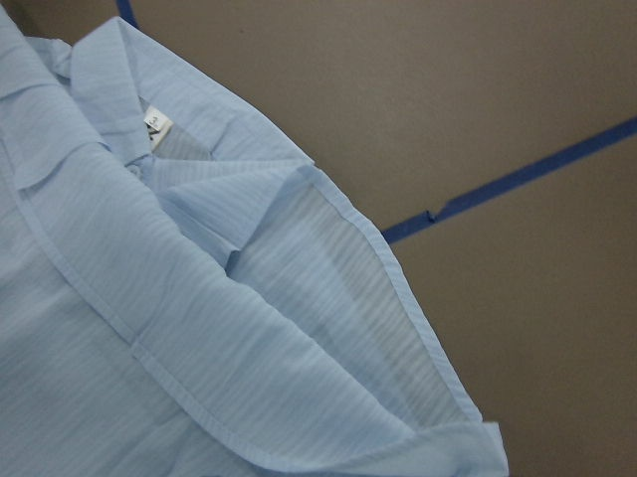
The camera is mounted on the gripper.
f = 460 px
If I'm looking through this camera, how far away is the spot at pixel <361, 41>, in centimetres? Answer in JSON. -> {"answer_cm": 31.5}
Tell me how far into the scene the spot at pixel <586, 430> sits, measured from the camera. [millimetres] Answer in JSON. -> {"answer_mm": 229}
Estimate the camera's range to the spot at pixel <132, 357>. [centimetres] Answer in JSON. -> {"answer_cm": 26.6}
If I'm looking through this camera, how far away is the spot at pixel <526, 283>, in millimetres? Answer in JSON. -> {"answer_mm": 254}
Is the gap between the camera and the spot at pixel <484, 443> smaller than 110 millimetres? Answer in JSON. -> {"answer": false}
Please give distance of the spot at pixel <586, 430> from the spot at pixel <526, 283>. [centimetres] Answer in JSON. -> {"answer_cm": 7.8}
